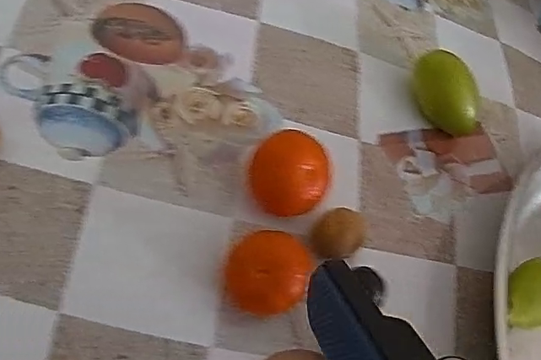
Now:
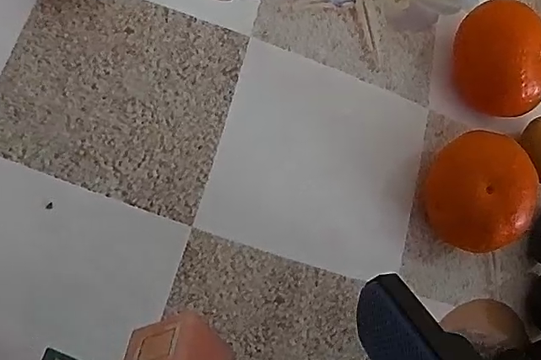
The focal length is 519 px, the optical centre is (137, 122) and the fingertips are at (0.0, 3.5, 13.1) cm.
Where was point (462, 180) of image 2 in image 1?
[241, 268]
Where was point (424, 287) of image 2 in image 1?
[236, 344]
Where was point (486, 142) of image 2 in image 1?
[262, 239]
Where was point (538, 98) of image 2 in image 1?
[315, 199]
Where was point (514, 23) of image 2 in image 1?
[286, 149]
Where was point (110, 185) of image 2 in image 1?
[4, 289]
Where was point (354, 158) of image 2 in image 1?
[174, 259]
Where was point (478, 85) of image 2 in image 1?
[266, 197]
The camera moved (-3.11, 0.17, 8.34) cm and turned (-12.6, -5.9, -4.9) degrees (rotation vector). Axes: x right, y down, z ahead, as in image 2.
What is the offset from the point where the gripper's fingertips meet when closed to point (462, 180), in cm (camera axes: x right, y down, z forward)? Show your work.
In image 1: (241, 268)
Lens distortion: too large to triangulate
Estimated depth ≈ 12.7 cm
Right of the camera ≈ 9.3 cm
Down from the camera ≈ 1.7 cm
From the fingertips = (right, down, depth) - fingertips = (9.3, 1.7, 12.7) - (0.0, 3.5, 13.1) = (9.3, -1.8, -0.4) cm
Would the fingertips close on that exact spot? no
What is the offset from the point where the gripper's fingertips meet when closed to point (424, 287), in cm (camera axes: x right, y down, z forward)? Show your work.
In image 1: (236, 344)
Lens distortion: too large to triangulate
Estimated depth ≈ 14.0 cm
Right of the camera ≈ 9.0 cm
Down from the camera ≈ 5.2 cm
From the fingertips = (right, down, depth) - fingertips = (9.0, 5.2, 14.0) - (0.0, 3.5, 13.1) = (9.0, 1.7, 0.9) cm
Would the fingertips close on that exact spot? no
